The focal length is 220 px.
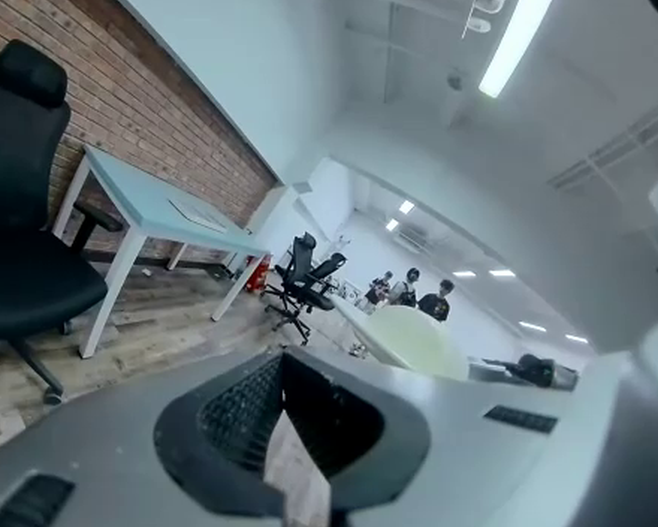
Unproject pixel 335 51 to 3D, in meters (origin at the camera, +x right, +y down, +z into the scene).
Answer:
(0.182, -2.231, 1.826)

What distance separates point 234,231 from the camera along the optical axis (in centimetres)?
146.3

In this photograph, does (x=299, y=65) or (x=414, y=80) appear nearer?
(x=299, y=65)

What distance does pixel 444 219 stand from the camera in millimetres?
2709

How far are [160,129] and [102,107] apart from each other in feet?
1.36

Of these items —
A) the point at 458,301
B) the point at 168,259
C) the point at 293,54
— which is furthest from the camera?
the point at 458,301

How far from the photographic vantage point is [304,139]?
2466mm

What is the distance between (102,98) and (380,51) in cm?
263.6

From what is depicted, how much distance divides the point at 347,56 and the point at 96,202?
2.95 m

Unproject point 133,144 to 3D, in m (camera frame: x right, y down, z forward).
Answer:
(-1.161, -0.707, 0.924)

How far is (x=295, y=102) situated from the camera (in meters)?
1.86

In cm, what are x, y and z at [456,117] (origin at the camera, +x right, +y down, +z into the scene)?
(170.6, -176.3, 241.9)

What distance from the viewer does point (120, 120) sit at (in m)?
0.76

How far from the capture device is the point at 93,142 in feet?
2.28

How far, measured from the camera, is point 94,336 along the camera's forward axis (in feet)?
2.05

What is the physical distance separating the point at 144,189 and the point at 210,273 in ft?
6.11

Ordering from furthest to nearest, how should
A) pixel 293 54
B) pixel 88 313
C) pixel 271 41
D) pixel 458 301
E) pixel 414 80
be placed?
pixel 458 301 > pixel 414 80 > pixel 293 54 > pixel 271 41 > pixel 88 313

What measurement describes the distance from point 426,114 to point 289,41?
86.16 inches

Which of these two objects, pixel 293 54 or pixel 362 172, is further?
pixel 362 172

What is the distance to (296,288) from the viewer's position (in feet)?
9.06

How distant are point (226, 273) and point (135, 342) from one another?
72.51 inches

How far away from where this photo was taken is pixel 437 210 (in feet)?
8.81

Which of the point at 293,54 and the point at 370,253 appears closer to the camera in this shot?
the point at 293,54
